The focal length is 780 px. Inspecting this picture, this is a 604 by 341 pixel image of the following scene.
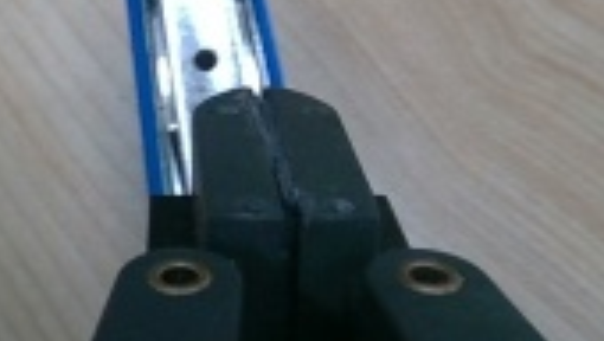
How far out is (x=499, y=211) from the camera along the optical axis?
15.9cm

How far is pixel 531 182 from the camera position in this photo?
0.162 m

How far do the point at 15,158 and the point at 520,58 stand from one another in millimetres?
113

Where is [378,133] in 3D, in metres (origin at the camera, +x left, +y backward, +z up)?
(-0.015, -0.167, 0.008)

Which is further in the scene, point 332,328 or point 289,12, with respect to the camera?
point 289,12

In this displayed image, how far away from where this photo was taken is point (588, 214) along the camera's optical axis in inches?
6.27

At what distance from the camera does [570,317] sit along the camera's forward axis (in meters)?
0.150

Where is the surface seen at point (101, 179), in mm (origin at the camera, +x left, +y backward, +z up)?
(43, -160, -2)

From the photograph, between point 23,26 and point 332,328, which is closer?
point 332,328

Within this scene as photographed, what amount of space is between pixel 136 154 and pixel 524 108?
0.082m

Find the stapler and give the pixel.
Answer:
(200, 19)

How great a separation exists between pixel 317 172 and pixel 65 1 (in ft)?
0.395

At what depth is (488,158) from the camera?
0.540ft

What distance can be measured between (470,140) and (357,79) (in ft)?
0.089

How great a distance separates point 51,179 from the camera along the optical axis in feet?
0.524

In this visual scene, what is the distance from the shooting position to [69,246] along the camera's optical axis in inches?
6.02

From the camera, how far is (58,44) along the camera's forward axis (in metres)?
0.176
